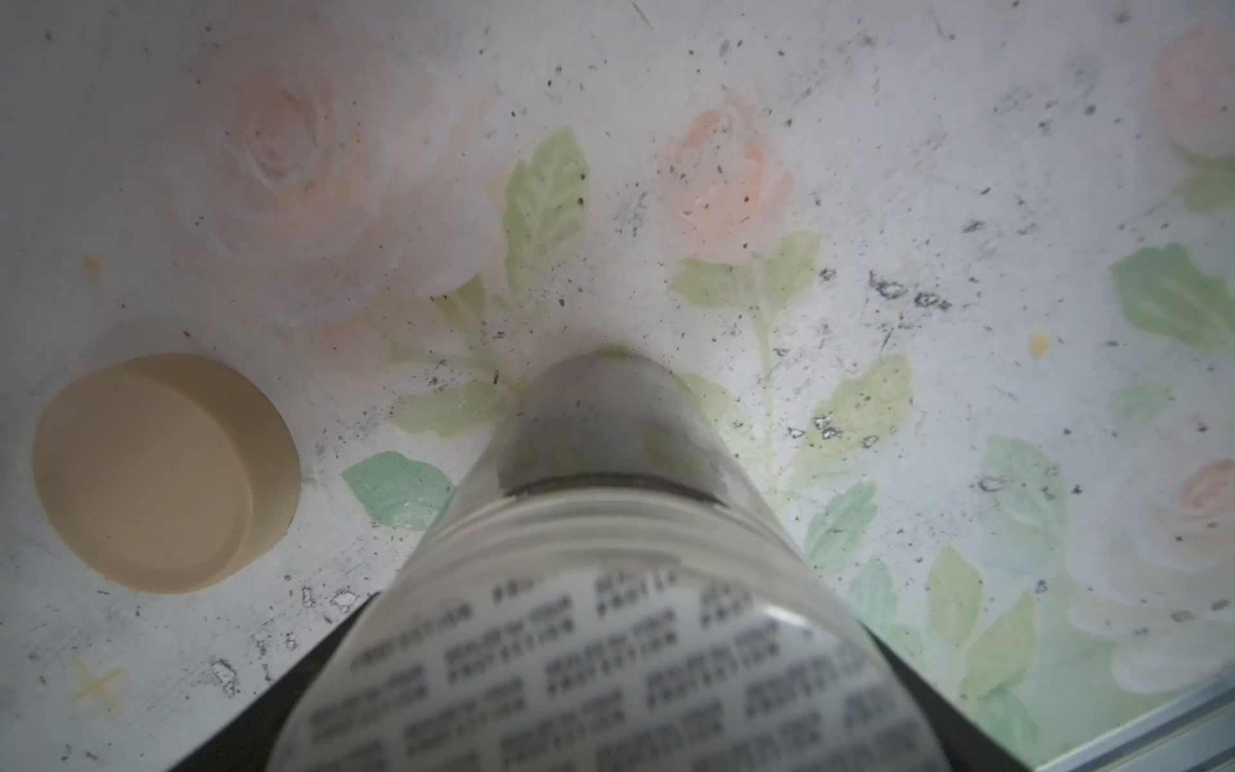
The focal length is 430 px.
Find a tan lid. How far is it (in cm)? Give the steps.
Position in the image: (164, 451)
Edge pixels: (128, 361), (207, 584)
Apparent size = sqrt((207 - 128)^2 + (584 - 361)^2) = 237 px
Real size ≈ 8.0 cm
Distance from the camera = focal length * real size / apparent size = 430 * 8.0 / 237 = 14.5 cm
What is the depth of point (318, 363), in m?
0.163
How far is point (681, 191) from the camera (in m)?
0.149
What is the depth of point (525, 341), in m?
0.160
